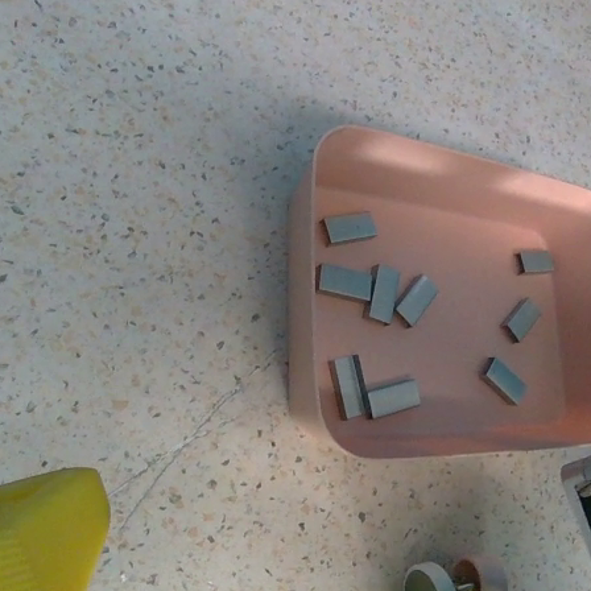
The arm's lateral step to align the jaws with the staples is 1.2cm to the right.
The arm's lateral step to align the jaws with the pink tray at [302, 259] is 2.2cm to the left.
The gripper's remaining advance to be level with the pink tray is 11.8cm.
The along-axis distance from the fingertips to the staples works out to 15.0cm.
